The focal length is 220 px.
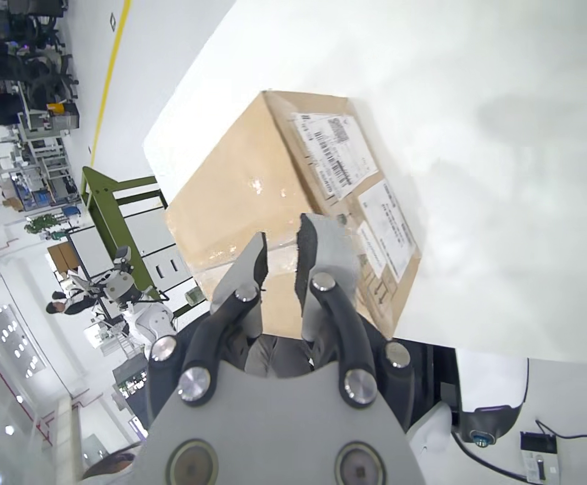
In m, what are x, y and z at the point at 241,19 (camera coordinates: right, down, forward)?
(-0.065, -0.329, 0.318)

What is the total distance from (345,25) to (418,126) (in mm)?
147

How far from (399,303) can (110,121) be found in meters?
3.068

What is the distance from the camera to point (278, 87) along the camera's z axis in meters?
0.329

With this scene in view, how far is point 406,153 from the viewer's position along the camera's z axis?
259 millimetres

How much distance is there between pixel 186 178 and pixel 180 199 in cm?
31.6

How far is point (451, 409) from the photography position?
60.3cm

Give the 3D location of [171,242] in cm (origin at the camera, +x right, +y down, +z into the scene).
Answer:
(-94.3, 8.5, 181.0)

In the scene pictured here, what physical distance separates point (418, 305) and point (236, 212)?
30.5 cm

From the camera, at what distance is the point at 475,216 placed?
9.35 inches

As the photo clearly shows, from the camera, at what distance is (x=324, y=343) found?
0.075 m

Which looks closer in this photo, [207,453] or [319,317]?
[207,453]

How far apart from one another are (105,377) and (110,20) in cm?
619.1

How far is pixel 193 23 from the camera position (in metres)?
1.131

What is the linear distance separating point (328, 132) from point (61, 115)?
13.555 ft

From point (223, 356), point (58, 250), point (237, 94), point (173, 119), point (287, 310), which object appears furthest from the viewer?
point (58, 250)

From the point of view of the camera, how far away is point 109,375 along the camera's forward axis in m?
4.513

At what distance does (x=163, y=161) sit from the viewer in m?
0.651

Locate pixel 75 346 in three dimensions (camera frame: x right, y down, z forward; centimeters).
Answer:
(-427.9, 235.2, 417.5)

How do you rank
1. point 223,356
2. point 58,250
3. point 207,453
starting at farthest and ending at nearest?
point 58,250
point 223,356
point 207,453

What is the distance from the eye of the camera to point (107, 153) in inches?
101.18

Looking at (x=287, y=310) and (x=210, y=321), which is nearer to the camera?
(x=210, y=321)

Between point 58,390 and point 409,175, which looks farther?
point 58,390
